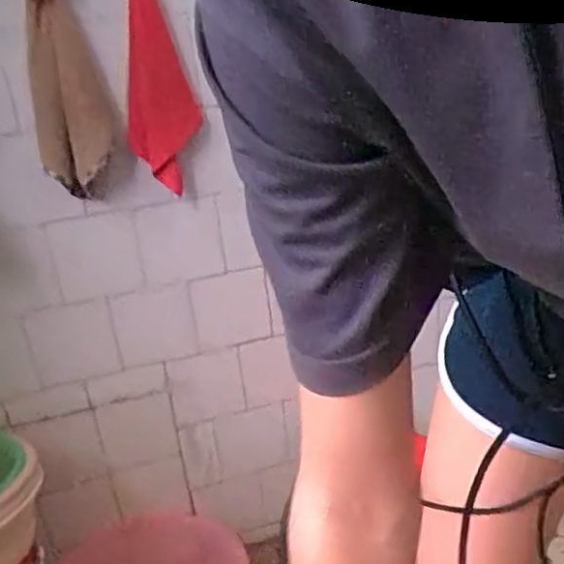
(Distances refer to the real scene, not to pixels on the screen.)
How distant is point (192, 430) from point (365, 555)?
3.579 ft

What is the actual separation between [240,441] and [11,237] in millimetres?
626

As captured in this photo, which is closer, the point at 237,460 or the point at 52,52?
the point at 52,52

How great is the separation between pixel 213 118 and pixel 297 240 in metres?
1.026

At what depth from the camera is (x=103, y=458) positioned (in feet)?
4.404

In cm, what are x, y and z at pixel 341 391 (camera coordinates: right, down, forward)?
(2.9, 5.4, 32.3)

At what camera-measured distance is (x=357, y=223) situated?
11.26 inches

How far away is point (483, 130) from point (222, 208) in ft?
3.523

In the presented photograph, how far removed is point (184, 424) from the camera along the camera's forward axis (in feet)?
4.575

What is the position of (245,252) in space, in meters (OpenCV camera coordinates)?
(-0.073, -0.057, 1.334)

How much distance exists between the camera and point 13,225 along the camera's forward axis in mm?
1221

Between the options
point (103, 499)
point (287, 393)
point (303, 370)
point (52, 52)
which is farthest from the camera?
point (287, 393)

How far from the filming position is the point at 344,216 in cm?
28.5

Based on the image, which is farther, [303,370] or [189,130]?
[189,130]

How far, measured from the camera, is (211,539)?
138.6cm

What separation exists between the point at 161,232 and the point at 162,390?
33.0 cm

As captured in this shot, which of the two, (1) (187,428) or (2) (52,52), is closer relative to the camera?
(2) (52,52)

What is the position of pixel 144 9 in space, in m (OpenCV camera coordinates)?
(-0.239, -0.473, 1.195)

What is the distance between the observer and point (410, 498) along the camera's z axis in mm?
359

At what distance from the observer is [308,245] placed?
29.4cm

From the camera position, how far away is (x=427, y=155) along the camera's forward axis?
0.253m

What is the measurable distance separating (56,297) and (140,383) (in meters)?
0.241

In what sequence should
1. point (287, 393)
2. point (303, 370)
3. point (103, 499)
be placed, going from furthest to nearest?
point (287, 393) > point (103, 499) > point (303, 370)
